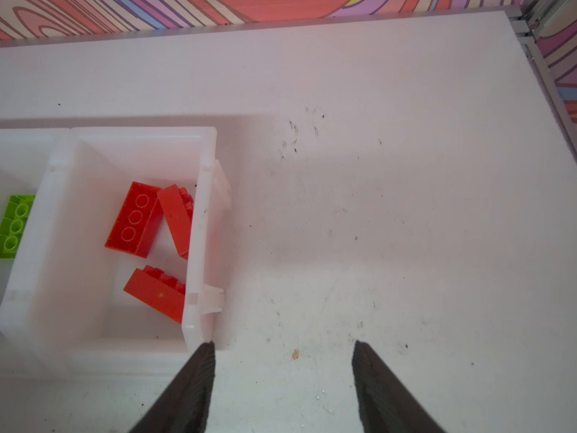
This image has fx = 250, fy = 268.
fingertip-to-green lego near <6, 241> lateral offset: Left by 26.7 centimetres
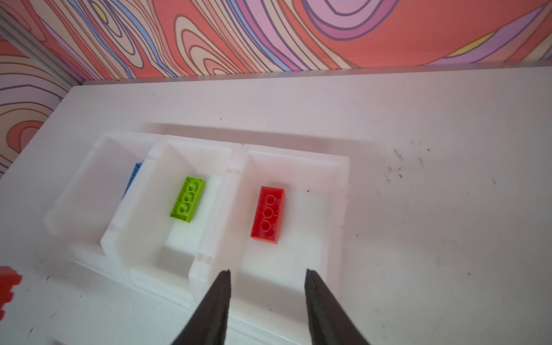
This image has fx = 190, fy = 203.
fingertip-to-lime green lego near <185, 207> lateral offset: Left by 11.7 centimetres
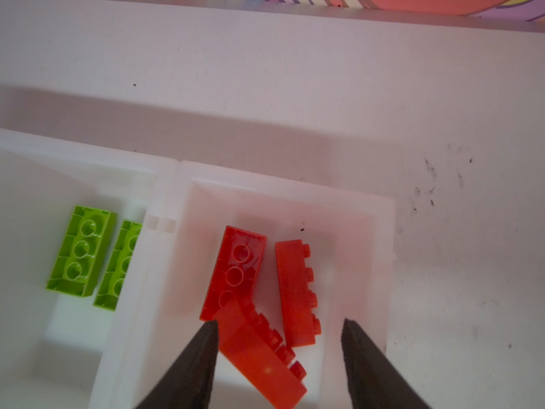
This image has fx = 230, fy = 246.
fingertip-to-lime green lego near <75, 274> lateral offset: Left by 15.9 centimetres
